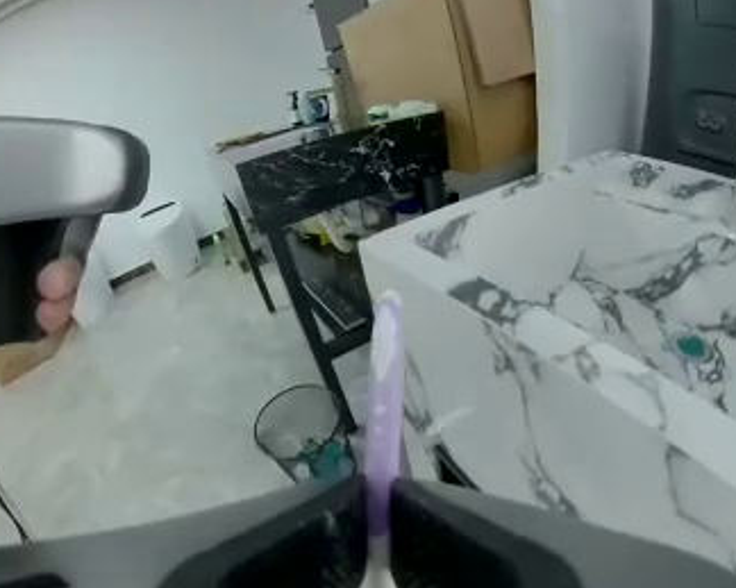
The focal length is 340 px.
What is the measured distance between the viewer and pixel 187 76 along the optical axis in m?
2.373

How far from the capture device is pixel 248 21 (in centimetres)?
240.8

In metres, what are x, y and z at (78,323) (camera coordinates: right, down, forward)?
(-2.324, 0.205, 2.293)

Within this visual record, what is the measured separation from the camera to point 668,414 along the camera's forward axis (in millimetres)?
105

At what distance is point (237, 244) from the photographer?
2608 mm

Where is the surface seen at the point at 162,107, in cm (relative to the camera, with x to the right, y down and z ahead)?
(-166.0, -151.1, 237.9)

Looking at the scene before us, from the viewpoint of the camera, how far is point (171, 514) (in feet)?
3.062

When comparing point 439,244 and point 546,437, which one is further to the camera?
point 439,244

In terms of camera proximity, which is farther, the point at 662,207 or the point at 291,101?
the point at 291,101

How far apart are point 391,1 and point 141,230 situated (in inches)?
98.28

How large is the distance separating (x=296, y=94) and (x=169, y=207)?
1.849 metres

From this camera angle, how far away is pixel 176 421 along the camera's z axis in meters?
1.305

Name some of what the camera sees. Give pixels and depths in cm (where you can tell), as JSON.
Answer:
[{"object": "toothbrush", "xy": [378, 421]}, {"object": "white marble sink", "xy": [678, 421], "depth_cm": 10.1}]

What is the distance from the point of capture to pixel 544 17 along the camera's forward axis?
0.606 m

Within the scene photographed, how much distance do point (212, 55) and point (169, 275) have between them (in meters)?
1.842

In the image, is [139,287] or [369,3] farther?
[139,287]

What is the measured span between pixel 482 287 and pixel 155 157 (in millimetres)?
3139

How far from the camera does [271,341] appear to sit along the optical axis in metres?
1.637
